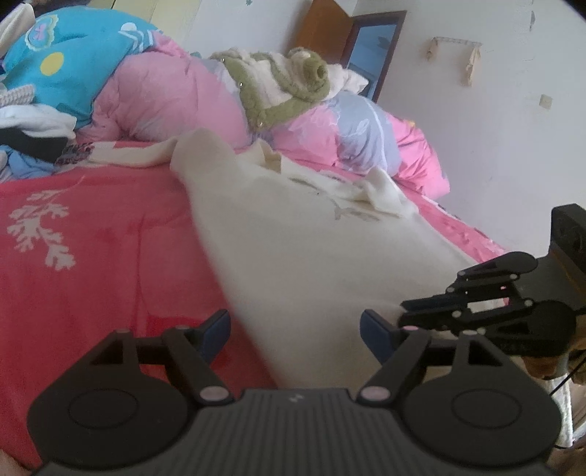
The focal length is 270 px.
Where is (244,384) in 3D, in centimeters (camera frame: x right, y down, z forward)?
(-2.8, 7.4, 13.9)

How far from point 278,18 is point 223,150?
267.1cm

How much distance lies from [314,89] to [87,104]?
0.56m

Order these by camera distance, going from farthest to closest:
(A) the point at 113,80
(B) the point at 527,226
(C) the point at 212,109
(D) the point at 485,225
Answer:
(D) the point at 485,225 > (B) the point at 527,226 > (C) the point at 212,109 > (A) the point at 113,80

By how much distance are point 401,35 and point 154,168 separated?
8.179ft

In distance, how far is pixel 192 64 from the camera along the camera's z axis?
21.98 inches

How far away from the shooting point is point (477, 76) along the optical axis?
1.25 metres

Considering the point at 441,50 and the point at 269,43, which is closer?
the point at 441,50

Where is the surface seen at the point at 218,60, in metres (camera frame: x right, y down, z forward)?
(-0.216, -0.539, 0.613)

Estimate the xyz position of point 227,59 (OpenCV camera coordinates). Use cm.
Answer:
(-18.8, -53.5, 60.8)

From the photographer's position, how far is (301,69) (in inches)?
23.36

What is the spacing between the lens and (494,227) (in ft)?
4.28

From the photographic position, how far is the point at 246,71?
23.74 inches

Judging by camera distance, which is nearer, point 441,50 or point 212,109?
point 212,109

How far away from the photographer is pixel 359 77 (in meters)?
0.76

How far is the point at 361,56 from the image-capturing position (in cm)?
223.5

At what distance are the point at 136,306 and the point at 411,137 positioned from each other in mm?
1049

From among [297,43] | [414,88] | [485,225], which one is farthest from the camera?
[297,43]

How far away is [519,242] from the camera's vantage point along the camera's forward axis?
1170 mm

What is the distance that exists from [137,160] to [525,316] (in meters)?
0.55

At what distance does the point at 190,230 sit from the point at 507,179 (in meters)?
1.70

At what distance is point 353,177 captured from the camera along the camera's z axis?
0.82 m

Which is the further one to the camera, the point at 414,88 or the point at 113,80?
the point at 414,88
